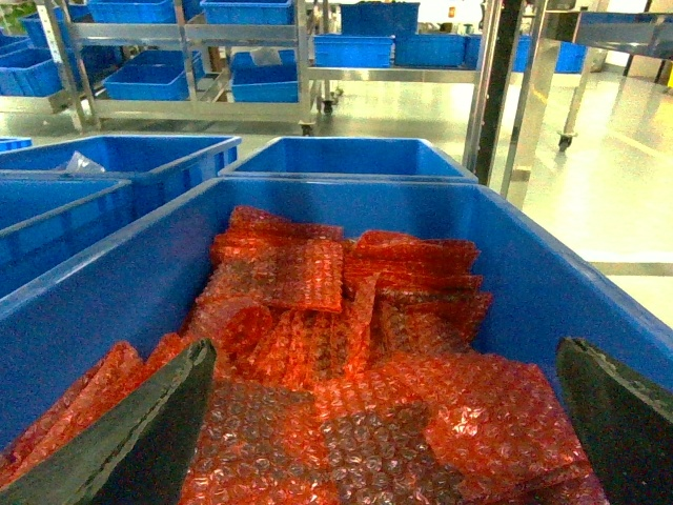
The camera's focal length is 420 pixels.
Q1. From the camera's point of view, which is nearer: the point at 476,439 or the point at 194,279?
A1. point at 476,439

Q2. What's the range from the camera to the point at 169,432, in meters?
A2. 0.079

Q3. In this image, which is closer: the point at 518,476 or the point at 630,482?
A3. point at 630,482

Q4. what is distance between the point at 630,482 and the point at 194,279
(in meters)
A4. 0.417

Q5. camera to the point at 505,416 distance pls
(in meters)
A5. 0.238

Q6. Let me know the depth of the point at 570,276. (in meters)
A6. 0.279

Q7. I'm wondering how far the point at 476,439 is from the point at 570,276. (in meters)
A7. 0.127

